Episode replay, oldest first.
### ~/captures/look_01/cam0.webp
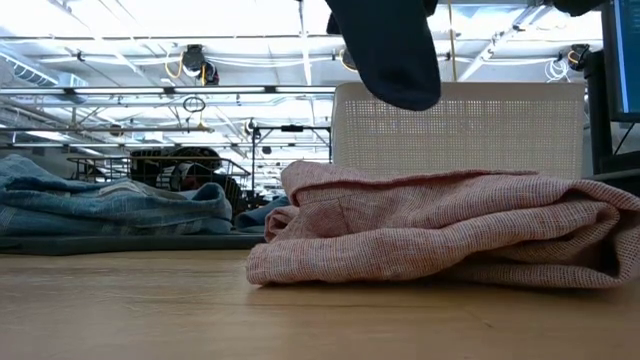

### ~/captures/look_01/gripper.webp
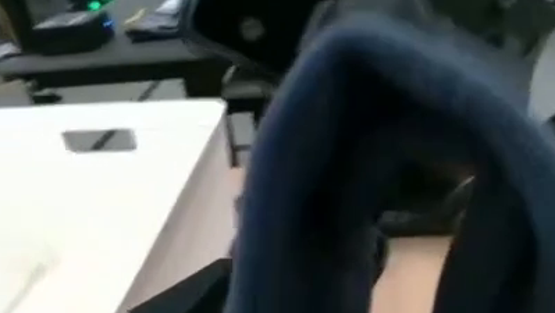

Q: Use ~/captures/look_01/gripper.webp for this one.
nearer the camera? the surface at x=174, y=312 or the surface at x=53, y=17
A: It looks like the surface at x=174, y=312 is nearer.
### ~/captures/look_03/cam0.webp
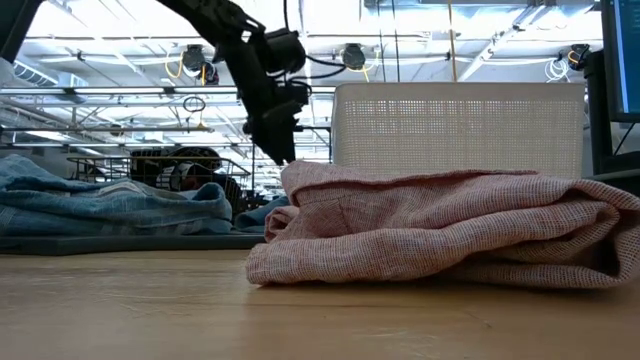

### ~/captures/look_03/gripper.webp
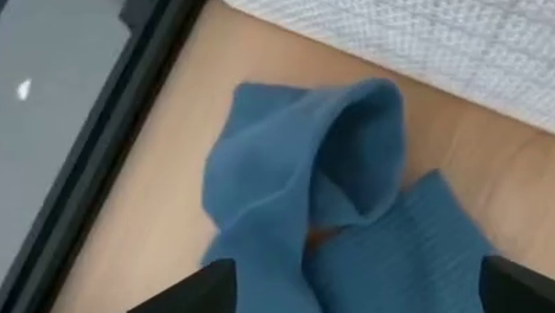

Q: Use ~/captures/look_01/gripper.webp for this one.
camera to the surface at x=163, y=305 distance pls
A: I'd estimate 7.9 cm.
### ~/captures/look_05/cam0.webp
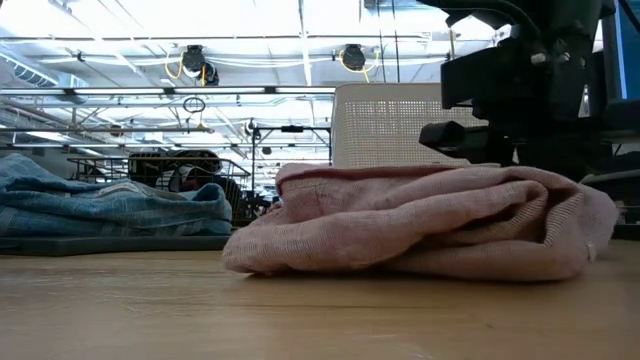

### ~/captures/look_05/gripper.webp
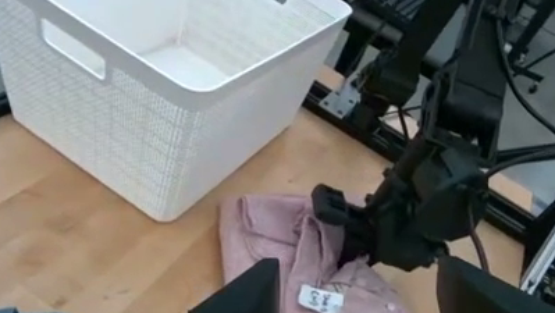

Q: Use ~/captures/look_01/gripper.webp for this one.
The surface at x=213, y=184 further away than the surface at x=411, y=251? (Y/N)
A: N.
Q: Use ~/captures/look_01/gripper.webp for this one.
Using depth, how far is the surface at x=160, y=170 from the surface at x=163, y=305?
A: Close to 42.6 cm.
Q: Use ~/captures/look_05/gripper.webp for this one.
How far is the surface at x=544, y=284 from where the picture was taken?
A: It's about 75.1 cm away.
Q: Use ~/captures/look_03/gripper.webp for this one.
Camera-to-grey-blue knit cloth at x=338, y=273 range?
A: 21.1 cm or so.
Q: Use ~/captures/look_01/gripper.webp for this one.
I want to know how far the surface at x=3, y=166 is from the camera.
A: 52.0 cm, roughly.
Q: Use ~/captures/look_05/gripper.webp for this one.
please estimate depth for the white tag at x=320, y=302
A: 48.2 cm or so.
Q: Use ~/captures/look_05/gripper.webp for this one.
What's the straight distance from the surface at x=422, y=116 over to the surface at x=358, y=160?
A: Estimated: 30.3 cm.
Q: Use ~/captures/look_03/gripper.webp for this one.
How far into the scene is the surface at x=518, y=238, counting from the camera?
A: The depth is 20.4 cm.
